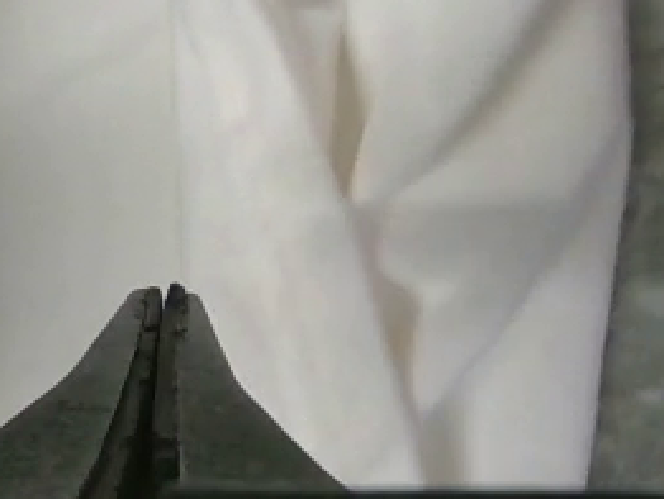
What's the distance from my viewpoint to the spot at <416, 239>? In cm, please.
Answer: 19.3 cm
What's the distance from my viewpoint to the spot at <429, 13>? In cm, please.
Answer: 17.8 cm
What's the distance from my viewpoint to the spot at <333, 272>? In cm, please.
Answer: 19.0 cm
What's the distance from my viewpoint to the spot at <143, 67>? In cm, please.
Answer: 21.1 cm
What's the distance from my viewpoint to the spot at <282, 452>? In cm, please.
Answer: 8.9 cm
